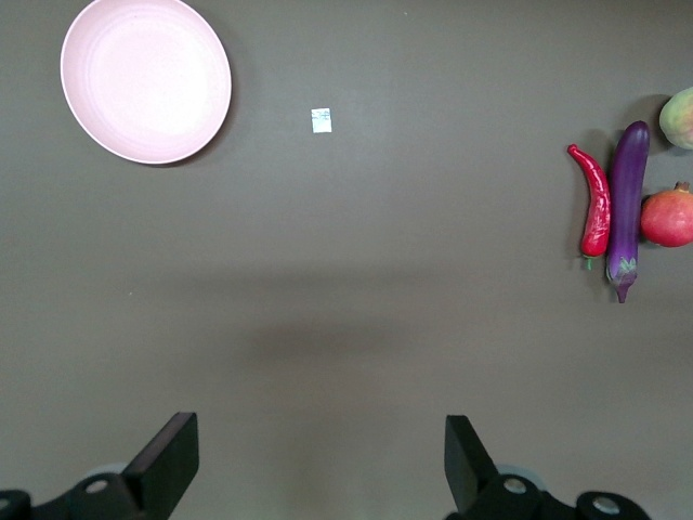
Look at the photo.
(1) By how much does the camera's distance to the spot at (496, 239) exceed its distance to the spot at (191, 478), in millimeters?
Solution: 455
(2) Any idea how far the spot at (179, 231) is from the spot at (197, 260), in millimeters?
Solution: 46
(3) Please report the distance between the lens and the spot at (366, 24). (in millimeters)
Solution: 532
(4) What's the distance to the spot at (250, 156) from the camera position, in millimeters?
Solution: 550
